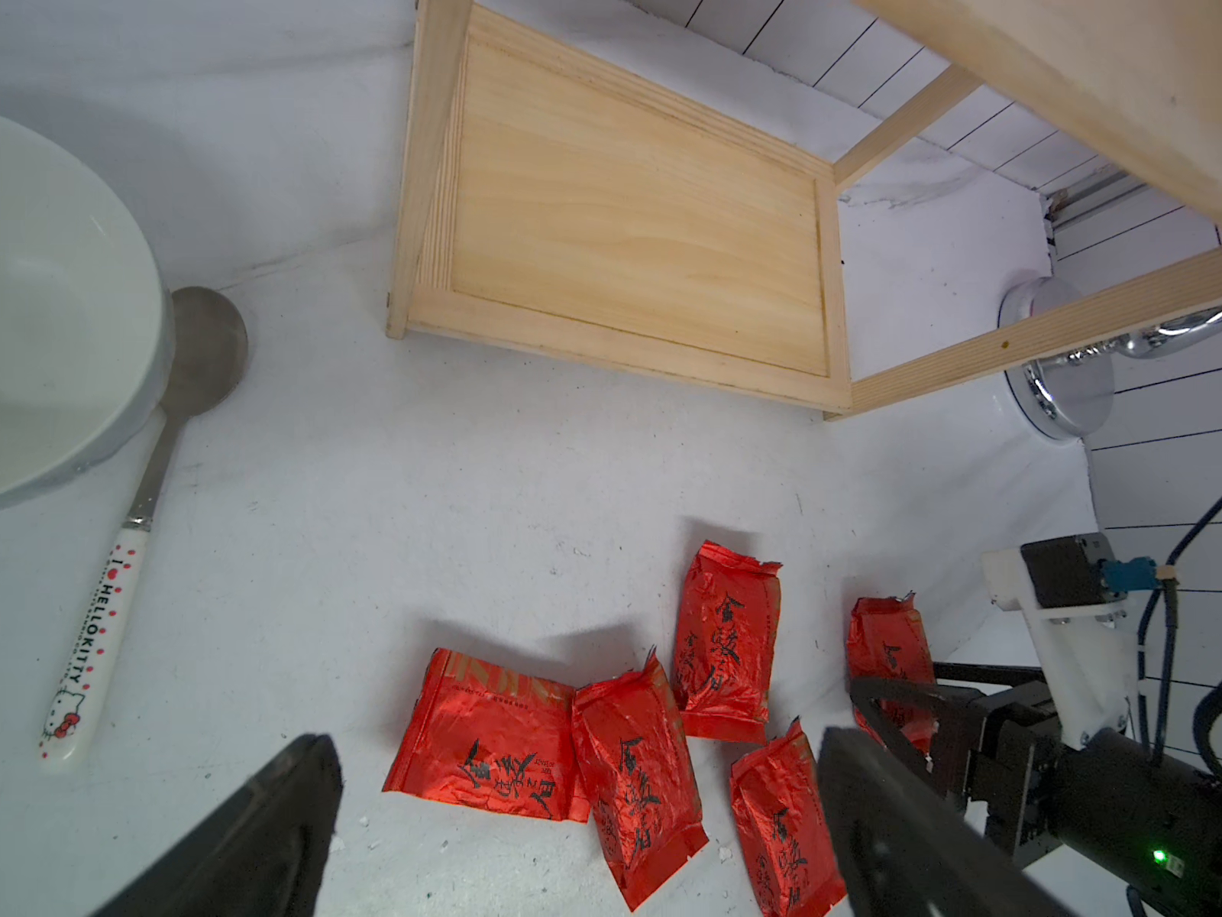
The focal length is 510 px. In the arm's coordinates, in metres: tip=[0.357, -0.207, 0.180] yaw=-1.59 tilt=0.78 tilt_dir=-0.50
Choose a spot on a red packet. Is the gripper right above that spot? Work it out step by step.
Red packet: at (485, 753)
Where the gripper would land: (415, 644)
Offset right in the image ≈ 0.028 m
Offset up in the image ≈ -0.041 m
Image right, in the arm's axes = (cos(yaw), sin(yaw)) = (cos(-1.59), sin(-1.59)) = (-0.019, -1.000)
Image up, in the arm's axes = (-sin(yaw), cos(yaw)) = (1.000, -0.019)
Move = offset right × image right + offset up × image up = 0.028 × (-0.019, -1.000) + (-0.041) × (1.000, -0.019) = (-0.042, -0.027) m
Goal = tip + move = (0.357, -0.207) + (-0.042, -0.027) = (0.315, -0.234) m
Distance to move = √((-0.042)² + (-0.027)²) = 0.050 m
Lined up (within 0.02 m)? 0.050 ≥ 0.02, so no
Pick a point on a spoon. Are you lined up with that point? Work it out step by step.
Spoon: at (210, 358)
Where the gripper would land: (415, 644)
Offset right in the image ≈ -0.092 m
Offset up in the image ≈ 0.112 m
Image right, in the arm's axes = (cos(yaw), sin(yaw)) = (cos(-1.59), sin(-1.59)) = (-0.019, -1.000)
Image up, in the arm's axes = (-sin(yaw), cos(yaw)) = (1.000, -0.019)
Move = offset right × image right + offset up × image up = -0.092 × (-0.019, -1.000) + 0.112 × (1.000, -0.019) = (0.114, 0.090) m
Goal = tip + move = (0.357, -0.207) + (0.114, 0.090) = (0.471, -0.117) m
Distance to move = √(0.114² + 0.090²) = 0.145 m
Lined up (within 0.02 m)? 0.145 ≥ 0.02, so no
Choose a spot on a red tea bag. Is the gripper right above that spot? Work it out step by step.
Red tea bag: at (632, 753)
Where the gripper would land: (415, 644)
Offset right in the image ≈ 0.094 m
Offset up in the image ≈ -0.045 m
Image right, in the arm's axes = (cos(yaw), sin(yaw)) = (cos(-1.59), sin(-1.59)) = (-0.019, -1.000)
Image up, in the arm's axes = (-sin(yaw), cos(yaw)) = (1.000, -0.019)
Move = offset right × image right + offset up × image up = 0.094 × (-0.019, -1.000) + (-0.045) × (1.000, -0.019) = (-0.047, -0.093) m
Goal = tip + move = (0.357, -0.207) + (-0.047, -0.093) = (0.310, -0.300) m
Distance to move = √((-0.047)² + (-0.093)²) = 0.104 m
Lined up (within 0.02 m)? 0.104 ≥ 0.02, so no
